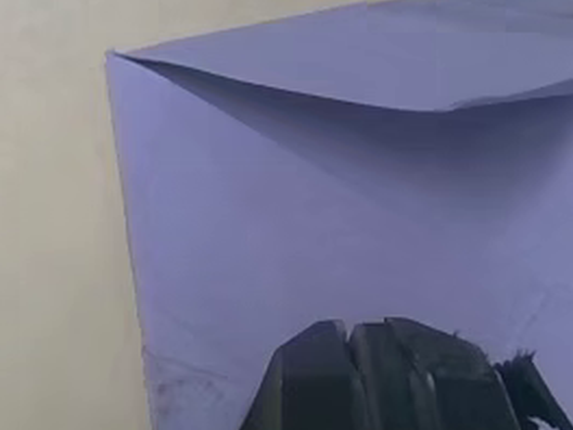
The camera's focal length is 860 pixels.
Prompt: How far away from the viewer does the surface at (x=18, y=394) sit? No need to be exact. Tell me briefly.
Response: Estimated at 94 mm.

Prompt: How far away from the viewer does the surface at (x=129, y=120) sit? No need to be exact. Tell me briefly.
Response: Estimated at 115 mm.

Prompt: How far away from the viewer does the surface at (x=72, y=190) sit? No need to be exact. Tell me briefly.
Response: Estimated at 109 mm.

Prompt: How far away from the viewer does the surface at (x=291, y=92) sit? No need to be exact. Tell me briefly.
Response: Estimated at 121 mm.

